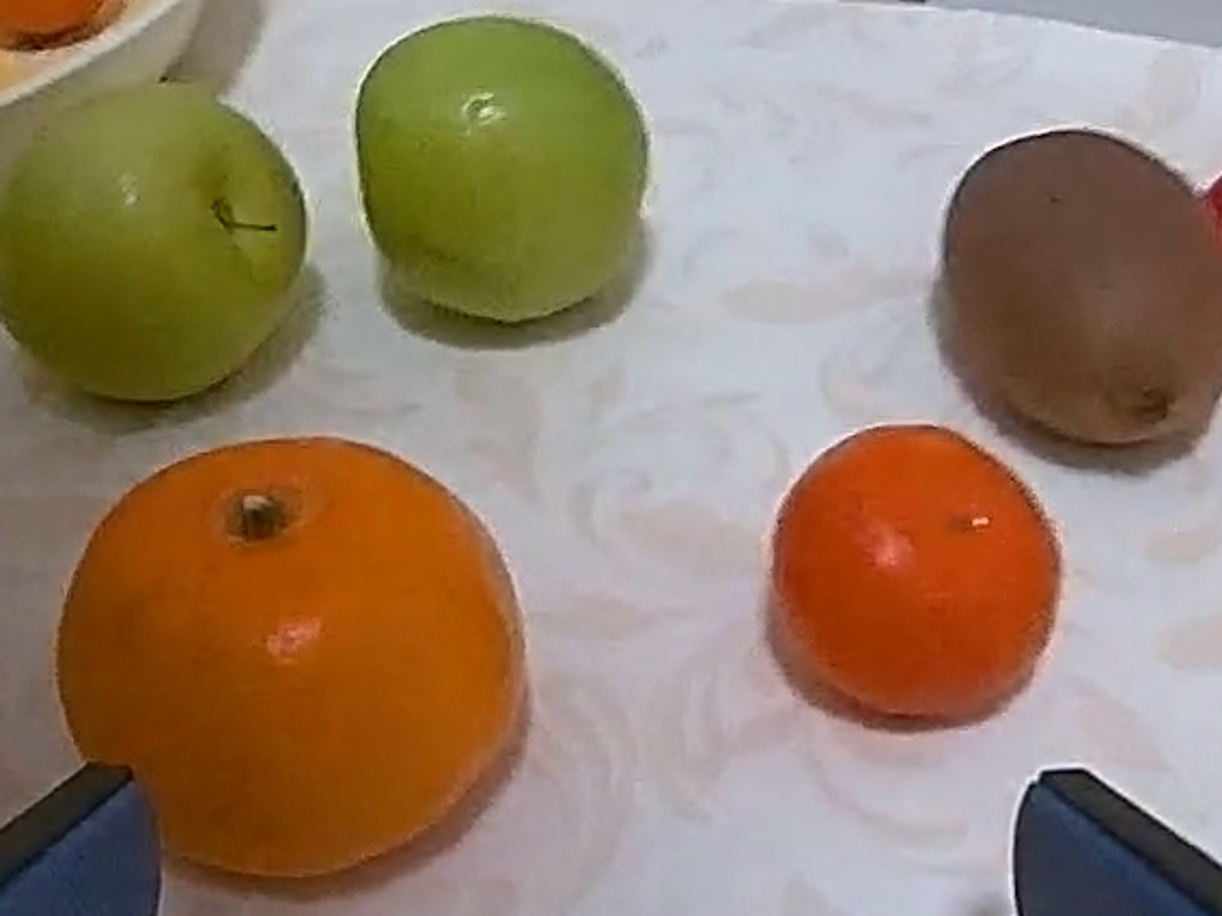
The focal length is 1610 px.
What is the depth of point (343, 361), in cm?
28.2
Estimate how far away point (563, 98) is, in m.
0.264
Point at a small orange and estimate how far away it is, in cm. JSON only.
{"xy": [912, 570], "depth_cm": 20.0}
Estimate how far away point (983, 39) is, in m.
0.355
